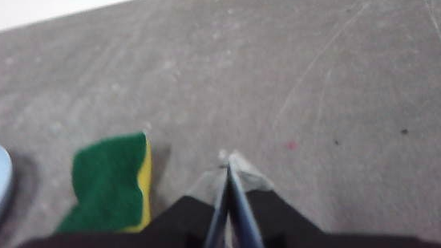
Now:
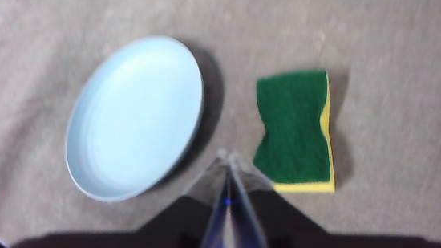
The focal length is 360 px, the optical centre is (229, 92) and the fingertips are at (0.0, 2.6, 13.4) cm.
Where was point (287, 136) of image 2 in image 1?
[99, 192]
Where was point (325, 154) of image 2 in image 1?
[140, 204]
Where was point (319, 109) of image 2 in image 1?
[137, 166]
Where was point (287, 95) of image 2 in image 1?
[104, 156]
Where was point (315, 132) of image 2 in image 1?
[131, 185]
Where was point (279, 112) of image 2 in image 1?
[94, 173]
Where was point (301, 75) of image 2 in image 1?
[120, 140]
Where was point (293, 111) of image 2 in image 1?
[109, 169]
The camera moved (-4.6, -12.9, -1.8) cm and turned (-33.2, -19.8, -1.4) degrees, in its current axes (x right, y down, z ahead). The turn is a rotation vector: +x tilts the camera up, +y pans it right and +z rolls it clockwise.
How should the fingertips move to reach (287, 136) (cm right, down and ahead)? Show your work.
Same point in image 1: (99, 192)
Lens distortion: small
With the camera's turn undone = (99, 192) rotated by (33.2, 19.8, 1.4) degrees = (231, -26)
Shift in y = -26 - 136 = -162 px
Pixels from centre = -26 - 92 = -118 px
Depth = (focal length · move down - pixels from centre · move ahead) / shift = (360 · (-12.9) - (-118) · (-1.8)) / (-162) = (-4644 - 212.4) / (-162) = -4856.4 / (-162) = 30.0 cm
Right of the camera = (x - centre x) · depth / focal length = (287 - 229) · 30.0 / 360 = 4.8 cm
Down from the camera = (y - centre y) · depth / focal length = (136 - 92) · 30.0 / 360 = 3.7 cm
Offset = (right, down, depth) - fingertips = (4.8, 3.7, 30.0) - (0.0, 2.6, 13.4) = (4.8, 1.1, 16.6) cm
Would closing now pinch that exact spot? no
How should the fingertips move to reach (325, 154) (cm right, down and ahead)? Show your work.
Same point in image 1: (140, 204)
Lens distortion: small
With the camera's turn undone = (140, 204) rotated by (33.2, 19.8, 1.4) degrees = (270, -14)
Shift in y = -14 - 154 = -168 px
Pixels from centre = -14 - 92 = -106 px
Depth = (focal length · move down - pixels from centre · move ahead) / shift = (360 · (-12.9) - (-106) · (-1.8)) / (-168) = (-4644 - 190.8) / (-168) = -4834.8 / (-168) = 28.8 cm
Right of the camera = (x - centre x) · depth / focal length = (325 - 229) · 28.8 / 360 = 7.7 cm
Down from the camera = (y - centre y) · depth / focal length = (154 - 92) · 28.8 / 360 = 5.0 cm
Offset = (right, down, depth) - fingertips = (7.7, 5.0, 28.8) - (0.0, 2.6, 13.4) = (7.7, 2.4, 15.4) cm
Would closing now pinch that exact spot? no
